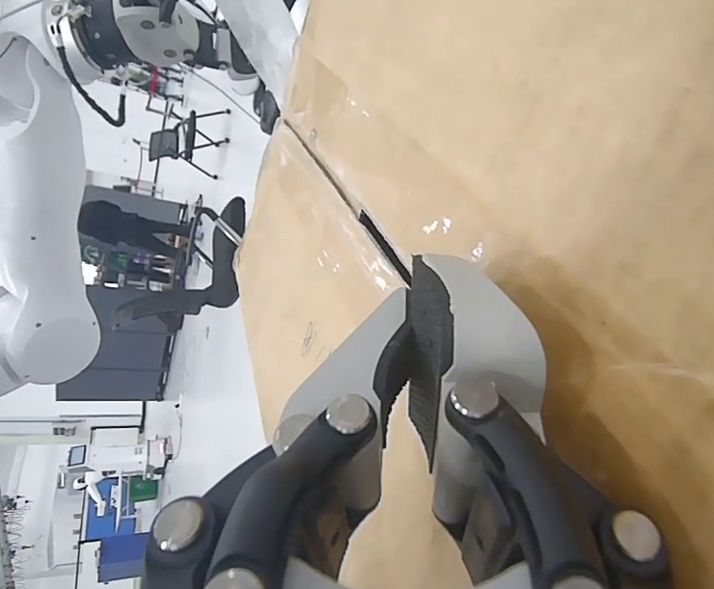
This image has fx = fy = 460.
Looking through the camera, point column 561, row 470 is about 71 millimetres away.
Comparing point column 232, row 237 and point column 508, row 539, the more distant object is point column 232, row 237.
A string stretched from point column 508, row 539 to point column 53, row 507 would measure 6919 millimetres.
